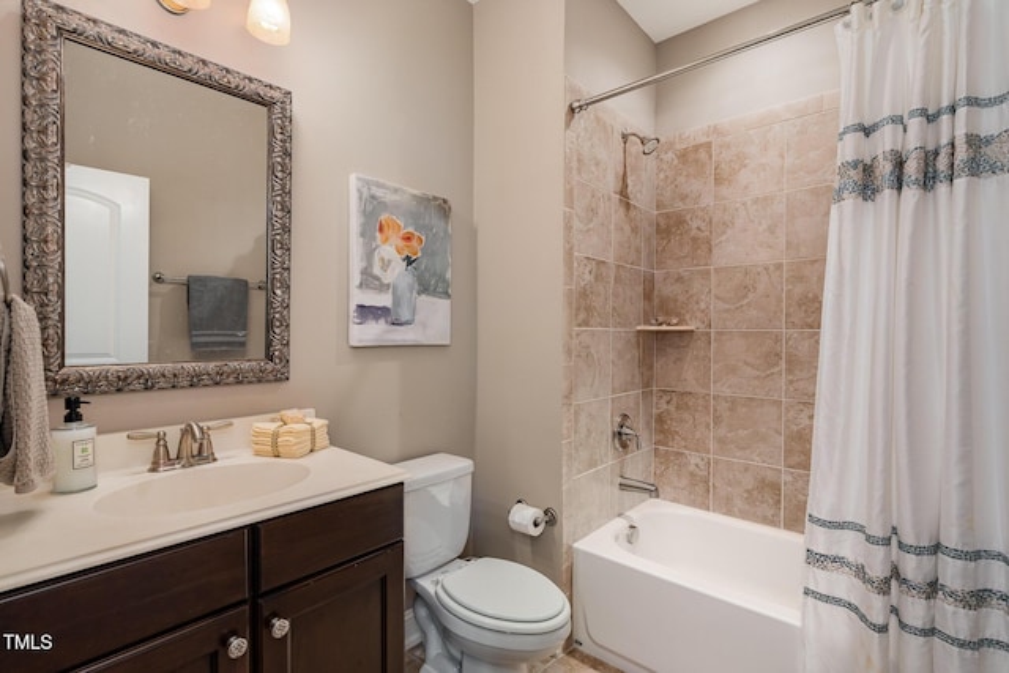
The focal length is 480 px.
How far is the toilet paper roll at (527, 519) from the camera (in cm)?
190.0
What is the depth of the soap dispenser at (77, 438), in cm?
107.9
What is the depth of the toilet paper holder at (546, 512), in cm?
191.4
